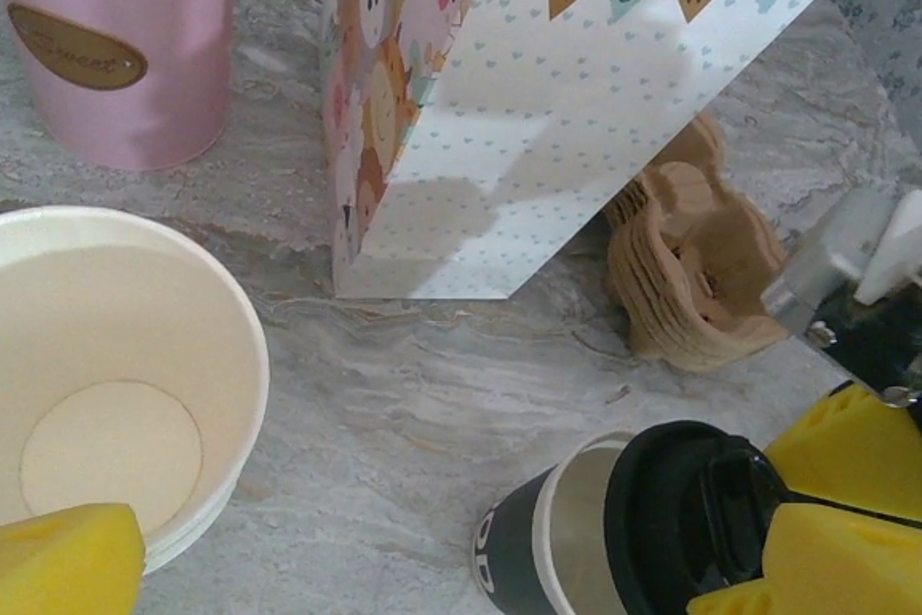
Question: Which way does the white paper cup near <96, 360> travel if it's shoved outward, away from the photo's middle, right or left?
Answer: left

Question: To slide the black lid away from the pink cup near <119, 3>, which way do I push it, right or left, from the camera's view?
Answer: right

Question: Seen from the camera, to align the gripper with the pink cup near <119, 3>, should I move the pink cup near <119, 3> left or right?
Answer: right

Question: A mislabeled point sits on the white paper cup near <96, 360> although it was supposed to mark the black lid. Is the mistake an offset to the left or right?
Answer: left

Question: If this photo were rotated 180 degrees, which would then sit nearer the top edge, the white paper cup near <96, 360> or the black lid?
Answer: the black lid

